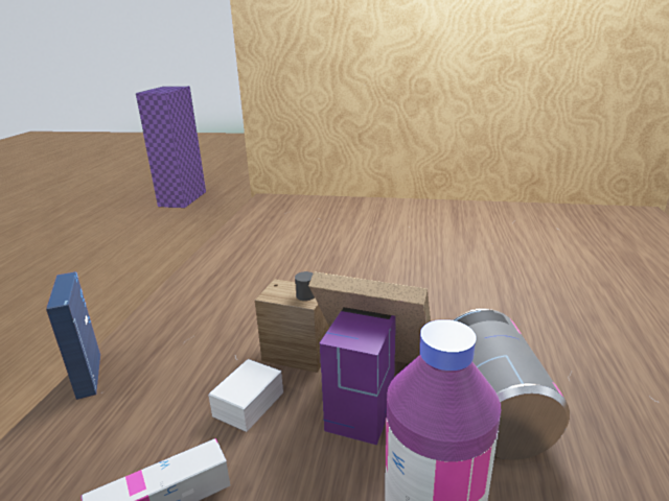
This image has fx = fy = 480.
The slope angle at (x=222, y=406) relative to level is 89°.
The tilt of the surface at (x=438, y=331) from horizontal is 0°.
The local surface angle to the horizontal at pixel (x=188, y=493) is 90°.
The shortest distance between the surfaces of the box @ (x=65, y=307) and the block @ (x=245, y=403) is 122 millimeters.
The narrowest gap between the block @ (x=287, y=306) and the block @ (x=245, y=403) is 30 millimeters.
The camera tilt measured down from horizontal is 25°.
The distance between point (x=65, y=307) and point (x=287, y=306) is 192 millimeters.
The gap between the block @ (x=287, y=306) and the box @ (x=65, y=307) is 157 millimeters.
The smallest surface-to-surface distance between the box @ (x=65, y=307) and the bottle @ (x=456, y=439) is 289 millimeters.
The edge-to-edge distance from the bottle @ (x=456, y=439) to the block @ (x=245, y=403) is 130 millimeters.
